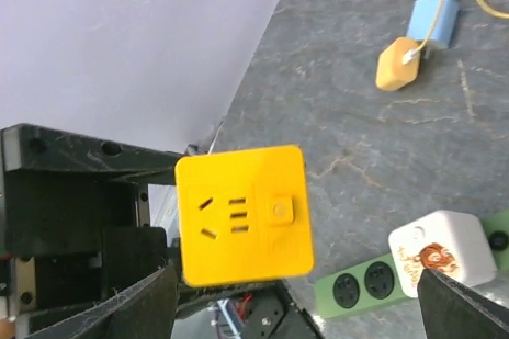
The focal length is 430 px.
1. What distance is the white cube seen at (445, 241) from the robot's fingertips? No need to be exact.
Around 20 cm, I'd say.
2. For the next grasp on the yellow cube seen at (244, 200), shift left or shift right?
I'm going with left.
3. How far forward of the tool tip is the yellow cube seen at (244, 200), along the tool axis? No need to be exact.
Something like 5 cm.
